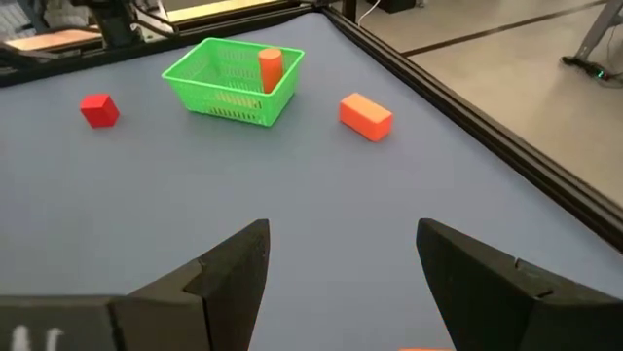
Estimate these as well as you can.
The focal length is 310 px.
**Question:** Which object, the orange block at (365, 115) or the green tray at (232, 78), has the smaller real-world dimensions?
**Answer:** the orange block

**Question:** To bring the green tray at (232, 78) to the orange block at (365, 115), should the robot move it toward the left or the right side of the image?
**Answer:** right

**Question:** From the camera's view, to reach the orange block at (365, 115), which way must the pink cylinder travel horizontally?
**Answer:** right

